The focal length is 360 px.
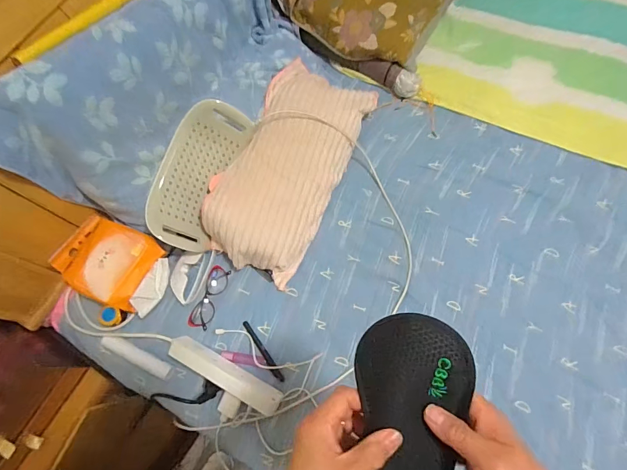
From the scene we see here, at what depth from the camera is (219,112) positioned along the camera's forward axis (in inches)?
29.75

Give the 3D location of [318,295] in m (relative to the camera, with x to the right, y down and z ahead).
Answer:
(0.009, 0.127, 0.767)

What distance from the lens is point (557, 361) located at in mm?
707

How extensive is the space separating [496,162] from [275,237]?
1.773 feet

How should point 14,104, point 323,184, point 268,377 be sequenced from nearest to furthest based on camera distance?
point 14,104
point 268,377
point 323,184

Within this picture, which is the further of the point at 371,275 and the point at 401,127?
the point at 401,127

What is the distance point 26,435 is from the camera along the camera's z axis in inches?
27.61

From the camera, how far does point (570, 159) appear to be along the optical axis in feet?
2.759

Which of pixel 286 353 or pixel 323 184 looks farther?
pixel 323 184

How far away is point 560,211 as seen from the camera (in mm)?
802

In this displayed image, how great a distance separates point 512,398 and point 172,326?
2.210ft

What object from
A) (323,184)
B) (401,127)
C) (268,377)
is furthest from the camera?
(401,127)

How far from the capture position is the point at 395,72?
0.895m

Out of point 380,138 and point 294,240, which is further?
point 380,138

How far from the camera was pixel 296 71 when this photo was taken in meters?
0.849

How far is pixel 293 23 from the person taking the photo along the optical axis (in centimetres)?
94.9

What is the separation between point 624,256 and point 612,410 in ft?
0.996

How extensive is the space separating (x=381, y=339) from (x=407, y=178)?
1.964ft

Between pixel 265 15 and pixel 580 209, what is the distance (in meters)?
0.831

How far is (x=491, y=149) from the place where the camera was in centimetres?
85.2

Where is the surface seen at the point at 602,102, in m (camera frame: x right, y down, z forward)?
(0.704, -0.325, 0.891)

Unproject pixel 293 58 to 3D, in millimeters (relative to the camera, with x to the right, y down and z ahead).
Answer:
(-48, -423, 862)

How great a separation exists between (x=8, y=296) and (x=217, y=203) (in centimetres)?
45.5
